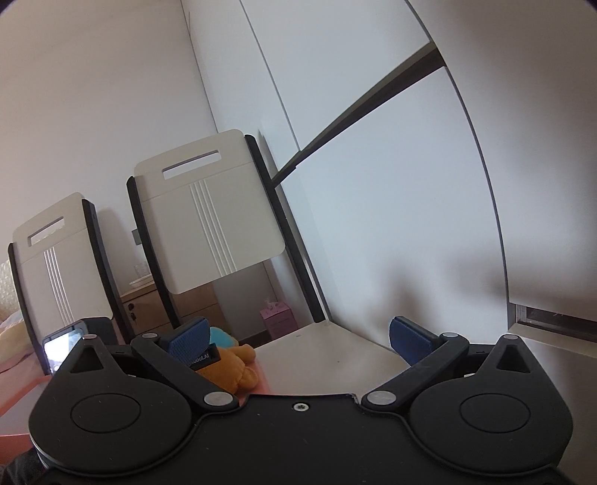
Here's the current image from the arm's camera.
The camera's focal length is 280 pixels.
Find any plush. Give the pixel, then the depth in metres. x=231, y=364, 0.347 m
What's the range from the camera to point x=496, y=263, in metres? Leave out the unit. 0.183
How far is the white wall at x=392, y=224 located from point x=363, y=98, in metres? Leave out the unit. 0.143
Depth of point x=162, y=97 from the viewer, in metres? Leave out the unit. 1.271
